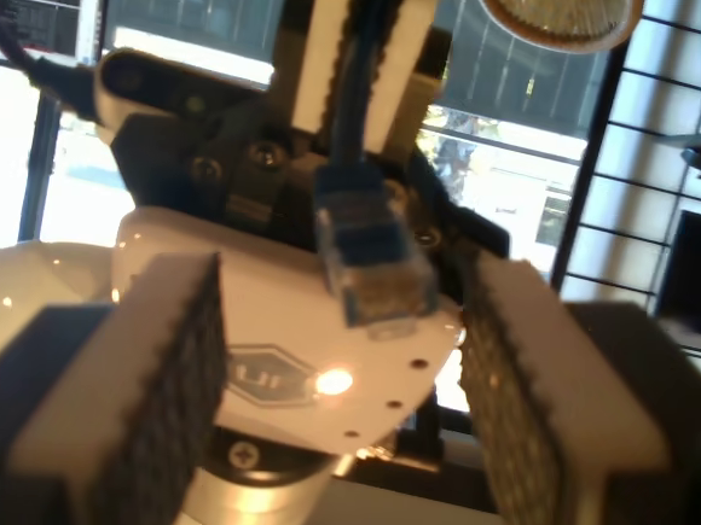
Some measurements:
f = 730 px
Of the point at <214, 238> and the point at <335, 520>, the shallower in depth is the point at <214, 238>.
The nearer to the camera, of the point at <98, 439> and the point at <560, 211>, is the point at <98, 439>.
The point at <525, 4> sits 223 cm from the camera.
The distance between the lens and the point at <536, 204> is 238 cm.
